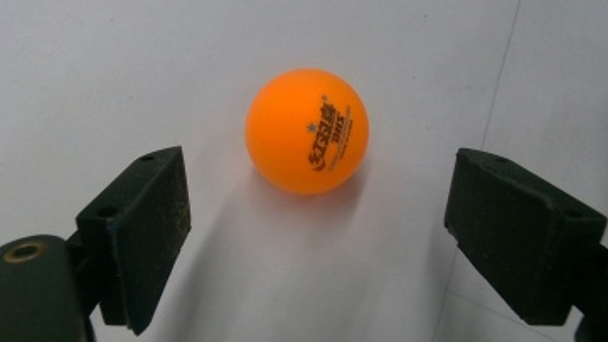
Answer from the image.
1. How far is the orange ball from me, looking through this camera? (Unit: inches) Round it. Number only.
4
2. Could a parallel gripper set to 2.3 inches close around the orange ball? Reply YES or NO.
YES
